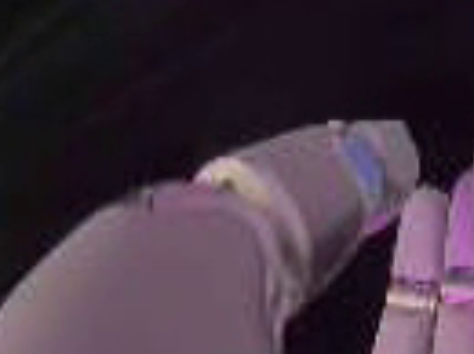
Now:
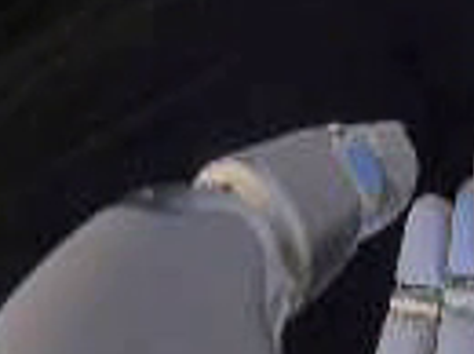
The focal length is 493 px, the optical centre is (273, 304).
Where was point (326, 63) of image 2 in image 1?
[339, 24]
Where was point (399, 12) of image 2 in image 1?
out of view
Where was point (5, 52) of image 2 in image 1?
[14, 27]
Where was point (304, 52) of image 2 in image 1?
[316, 14]
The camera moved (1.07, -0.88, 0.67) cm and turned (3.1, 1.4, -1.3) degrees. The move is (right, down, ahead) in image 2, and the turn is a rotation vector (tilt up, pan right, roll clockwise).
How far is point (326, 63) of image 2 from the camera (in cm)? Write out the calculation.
In image 1: (339, 24)
Lens distortion: too large to triangulate
Estimated depth ≈ 83.3 cm
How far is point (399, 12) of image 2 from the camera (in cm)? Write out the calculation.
In image 1: out of view, so can't triangulate
Estimated depth ≈ 80.6 cm
